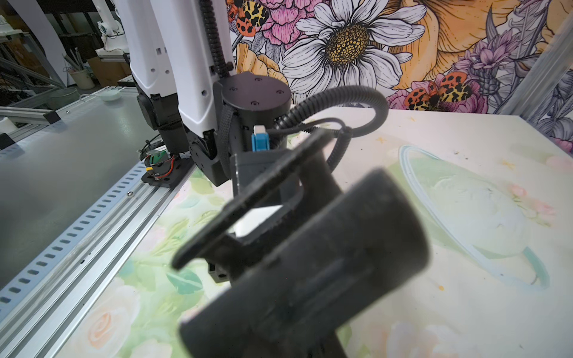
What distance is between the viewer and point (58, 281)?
257 mm

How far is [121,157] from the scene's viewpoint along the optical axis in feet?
1.440

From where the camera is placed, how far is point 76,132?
52.6 cm

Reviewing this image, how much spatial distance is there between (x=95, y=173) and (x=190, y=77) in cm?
36.8

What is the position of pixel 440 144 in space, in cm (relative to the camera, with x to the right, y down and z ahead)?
(34.3, -8.6, 43.0)

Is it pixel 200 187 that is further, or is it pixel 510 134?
pixel 510 134

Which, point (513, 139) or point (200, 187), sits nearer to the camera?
point (200, 187)

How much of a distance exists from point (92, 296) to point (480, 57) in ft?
2.743

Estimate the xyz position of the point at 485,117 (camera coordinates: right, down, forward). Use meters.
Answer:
(0.505, -0.161, 0.495)

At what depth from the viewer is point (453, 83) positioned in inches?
20.10

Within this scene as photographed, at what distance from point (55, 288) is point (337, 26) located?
0.679 meters

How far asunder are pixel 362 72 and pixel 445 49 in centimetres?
18.2

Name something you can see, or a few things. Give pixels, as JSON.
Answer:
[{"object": "black microphone clip", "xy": [310, 264]}]

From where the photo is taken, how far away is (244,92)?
0.177 meters

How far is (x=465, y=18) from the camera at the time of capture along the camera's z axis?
435mm

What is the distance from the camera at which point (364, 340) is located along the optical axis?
7.90 inches

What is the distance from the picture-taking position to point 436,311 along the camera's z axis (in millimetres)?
216

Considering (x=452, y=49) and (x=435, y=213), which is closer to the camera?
(x=435, y=213)
